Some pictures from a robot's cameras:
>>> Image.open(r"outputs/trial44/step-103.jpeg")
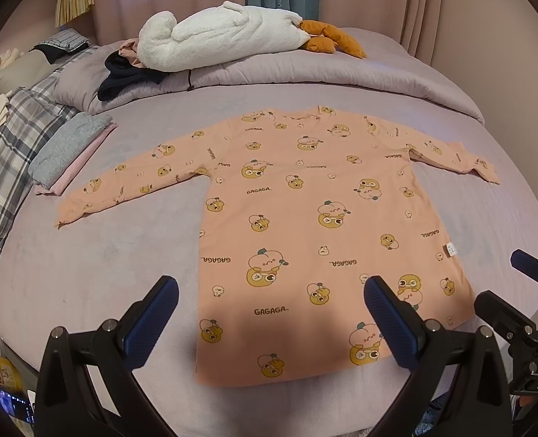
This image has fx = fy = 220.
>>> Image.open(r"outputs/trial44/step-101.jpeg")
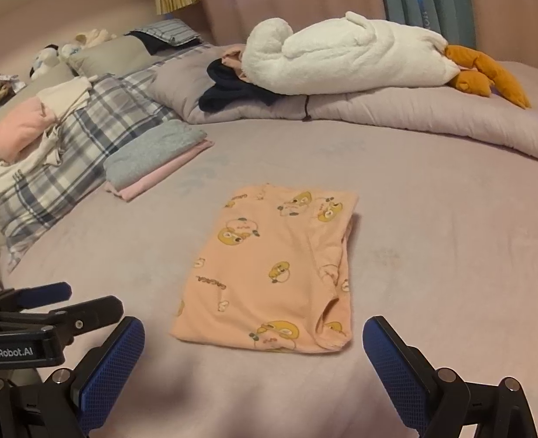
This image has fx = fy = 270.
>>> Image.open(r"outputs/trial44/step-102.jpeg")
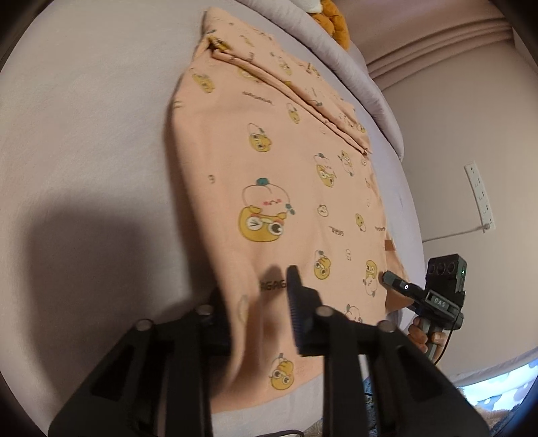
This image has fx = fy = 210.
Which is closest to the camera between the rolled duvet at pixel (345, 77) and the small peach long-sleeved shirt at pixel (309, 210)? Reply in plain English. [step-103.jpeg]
Going with the small peach long-sleeved shirt.
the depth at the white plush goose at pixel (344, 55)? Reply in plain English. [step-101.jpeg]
Estimated at 46.6cm.
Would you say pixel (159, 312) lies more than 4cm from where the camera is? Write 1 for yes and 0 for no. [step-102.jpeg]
1
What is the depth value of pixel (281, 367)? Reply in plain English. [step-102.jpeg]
Approximately 10.5cm.
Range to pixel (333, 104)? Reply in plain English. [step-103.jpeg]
Estimated at 45.2cm.
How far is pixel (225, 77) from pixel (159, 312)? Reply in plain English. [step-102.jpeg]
Best guess: 19.3cm.
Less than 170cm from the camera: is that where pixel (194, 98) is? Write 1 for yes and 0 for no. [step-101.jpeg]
1
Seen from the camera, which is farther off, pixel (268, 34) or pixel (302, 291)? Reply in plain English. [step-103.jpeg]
Pixel (268, 34) is further away.
